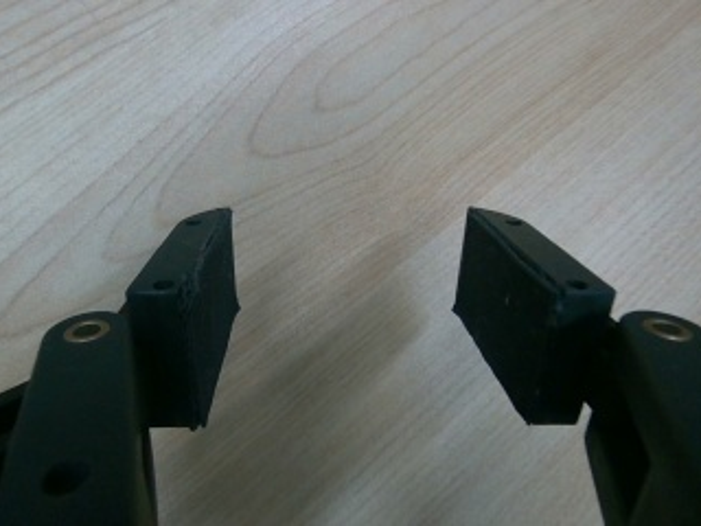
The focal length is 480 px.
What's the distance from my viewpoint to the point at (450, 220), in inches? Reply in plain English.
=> The distance between the lens and the point at (450, 220) is 5.1 in.
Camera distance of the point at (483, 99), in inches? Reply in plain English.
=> The distance between the lens and the point at (483, 99) is 5.4 in.
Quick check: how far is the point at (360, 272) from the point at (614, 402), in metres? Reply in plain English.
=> The straight-line distance between the point at (360, 272) and the point at (614, 402) is 0.065 m.
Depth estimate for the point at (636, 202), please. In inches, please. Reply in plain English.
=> From where the picture was taken, the point at (636, 202) is about 5.5 in away.
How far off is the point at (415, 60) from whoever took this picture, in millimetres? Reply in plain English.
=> The z-distance from the camera to the point at (415, 60) is 135 mm.
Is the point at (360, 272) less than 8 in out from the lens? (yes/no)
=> Yes.
